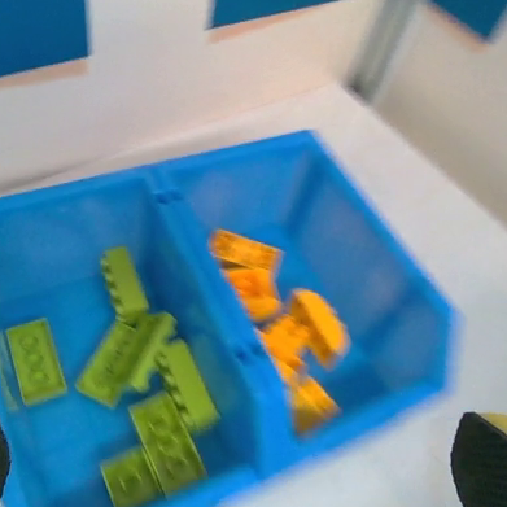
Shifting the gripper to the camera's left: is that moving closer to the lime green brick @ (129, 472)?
Yes
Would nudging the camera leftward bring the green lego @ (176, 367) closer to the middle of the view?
Yes
